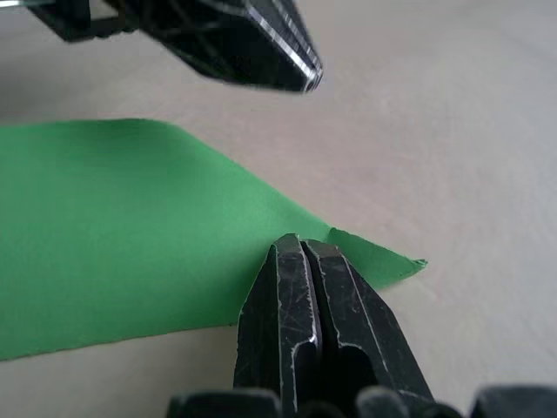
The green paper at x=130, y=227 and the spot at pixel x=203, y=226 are 20 millimetres apart.
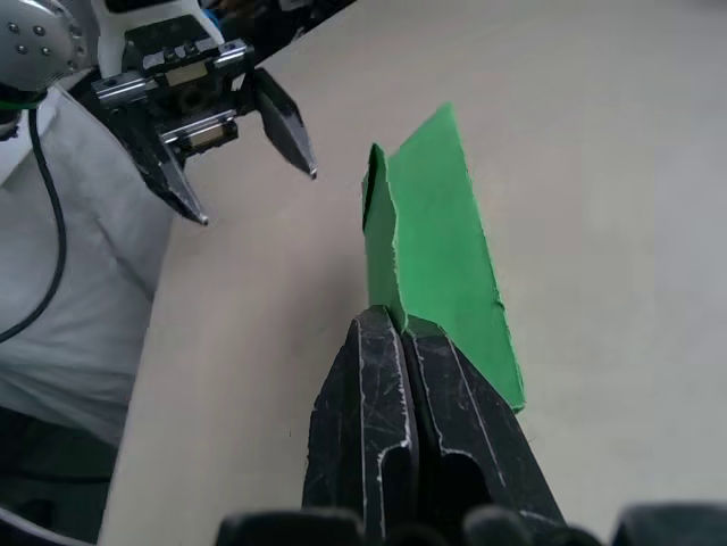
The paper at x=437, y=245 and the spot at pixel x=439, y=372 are 63 millimetres apart.
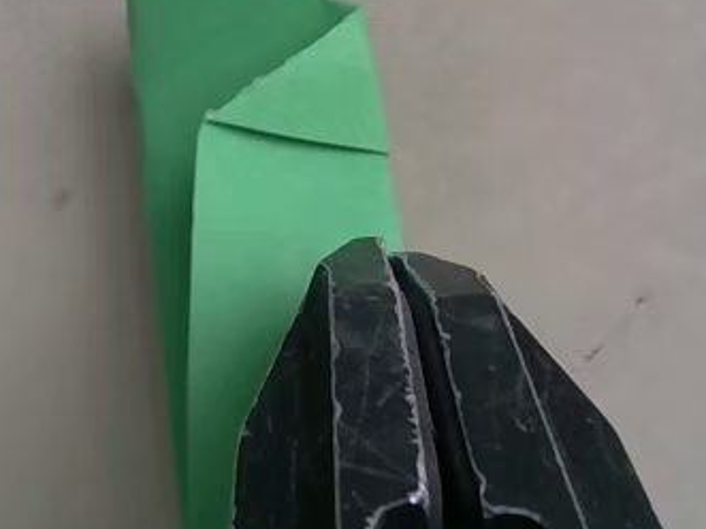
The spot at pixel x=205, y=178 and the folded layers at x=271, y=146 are 12 millimetres apart.
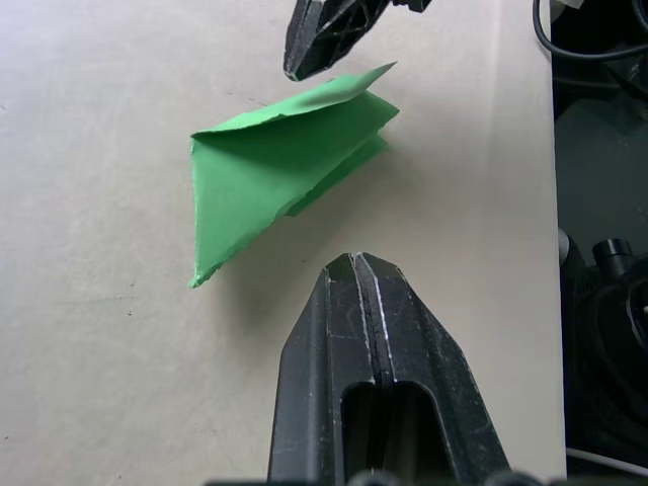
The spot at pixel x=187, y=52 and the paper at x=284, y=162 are 90 millimetres apart.
